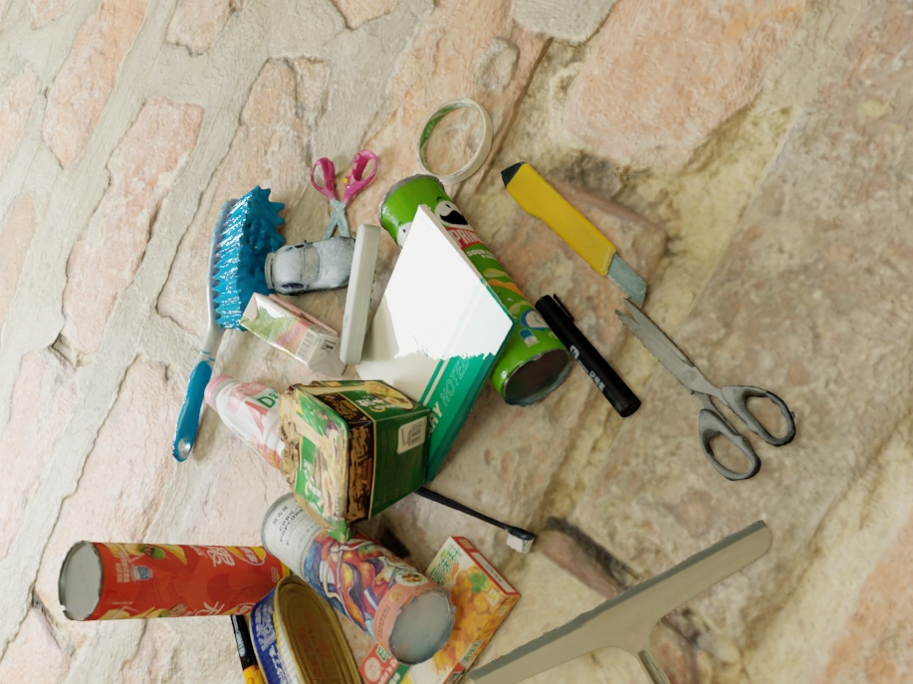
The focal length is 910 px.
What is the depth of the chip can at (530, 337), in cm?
81.9
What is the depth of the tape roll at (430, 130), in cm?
90.0
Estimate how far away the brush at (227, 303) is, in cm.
102.9
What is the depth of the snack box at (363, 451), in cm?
81.7
